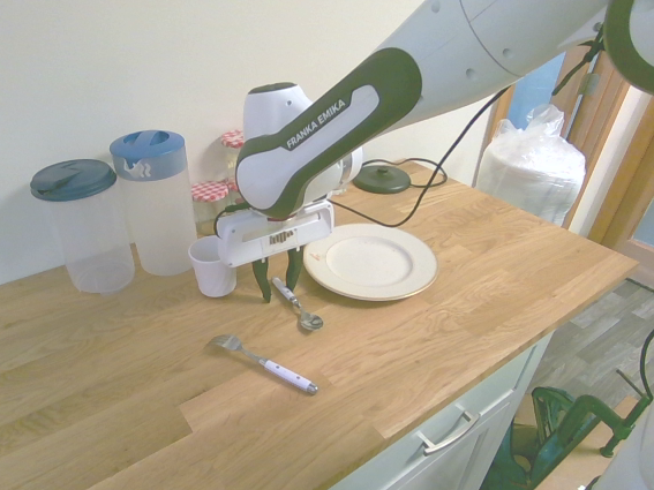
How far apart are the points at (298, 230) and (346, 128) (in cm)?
30.5
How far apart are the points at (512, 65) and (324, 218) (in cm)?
39.9
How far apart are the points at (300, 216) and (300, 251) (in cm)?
7.0
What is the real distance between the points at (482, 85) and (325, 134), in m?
0.145
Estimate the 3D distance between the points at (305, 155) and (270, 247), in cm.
26.2
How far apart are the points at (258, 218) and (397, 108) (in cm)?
31.7
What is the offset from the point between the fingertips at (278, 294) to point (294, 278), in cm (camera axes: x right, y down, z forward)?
2.8, -2.9, -1.5
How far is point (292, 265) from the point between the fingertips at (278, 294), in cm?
6.5
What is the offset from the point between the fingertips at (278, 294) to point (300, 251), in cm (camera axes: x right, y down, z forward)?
3.8, -7.4, -3.9
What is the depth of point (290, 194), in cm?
50.9
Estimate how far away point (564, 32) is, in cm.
34.7
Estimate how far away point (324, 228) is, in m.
0.758
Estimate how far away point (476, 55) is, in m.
0.375
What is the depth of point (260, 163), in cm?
50.8
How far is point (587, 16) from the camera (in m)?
0.337
